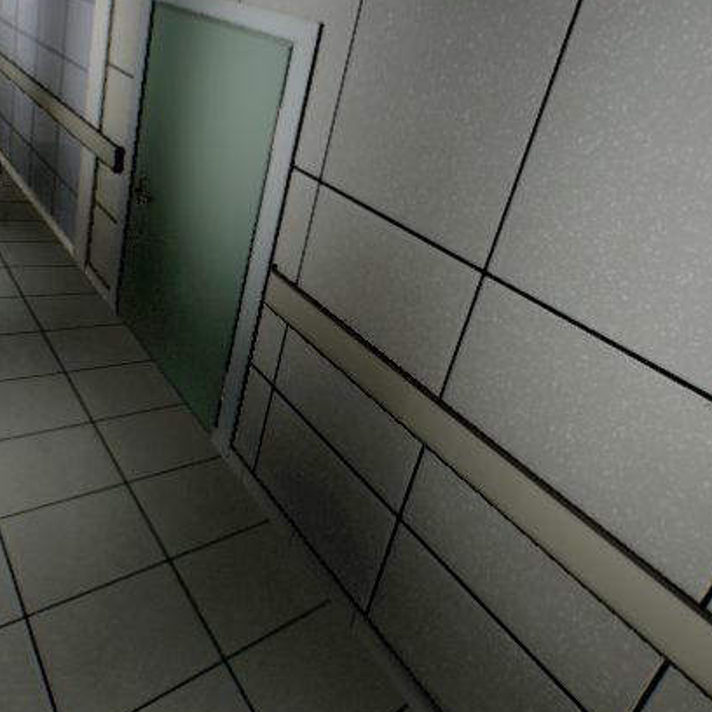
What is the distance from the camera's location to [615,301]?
1.40 meters

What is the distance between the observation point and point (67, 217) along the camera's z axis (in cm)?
491

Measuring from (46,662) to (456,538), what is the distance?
1.42 metres

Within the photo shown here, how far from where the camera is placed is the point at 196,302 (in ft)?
10.6

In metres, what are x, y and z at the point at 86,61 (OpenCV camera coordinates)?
(-2.02, -2.24, 4.21)

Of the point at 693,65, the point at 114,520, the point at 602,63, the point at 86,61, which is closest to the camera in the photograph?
the point at 693,65

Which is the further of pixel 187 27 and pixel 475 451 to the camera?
pixel 187 27

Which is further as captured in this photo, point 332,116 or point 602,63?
point 332,116

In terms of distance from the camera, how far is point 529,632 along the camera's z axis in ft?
5.84

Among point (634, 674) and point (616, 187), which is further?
point (634, 674)

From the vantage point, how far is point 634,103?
1276mm

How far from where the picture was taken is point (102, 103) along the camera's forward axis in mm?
3999

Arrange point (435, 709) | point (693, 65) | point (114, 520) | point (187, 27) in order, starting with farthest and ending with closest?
point (187, 27), point (114, 520), point (435, 709), point (693, 65)

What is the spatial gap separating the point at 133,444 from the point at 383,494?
59.7 inches

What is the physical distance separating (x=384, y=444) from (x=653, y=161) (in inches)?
53.7

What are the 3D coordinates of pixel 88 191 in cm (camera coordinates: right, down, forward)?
(-201, -128, 436)

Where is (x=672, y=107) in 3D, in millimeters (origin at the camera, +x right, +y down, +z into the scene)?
(764, -599, 1210)

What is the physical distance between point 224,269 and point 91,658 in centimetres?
168

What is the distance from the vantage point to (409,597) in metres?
2.19

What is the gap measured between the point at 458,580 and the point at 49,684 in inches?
53.5

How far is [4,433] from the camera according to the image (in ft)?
9.72

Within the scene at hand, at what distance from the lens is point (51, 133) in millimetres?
5037

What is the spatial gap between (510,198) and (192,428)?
2.34 meters
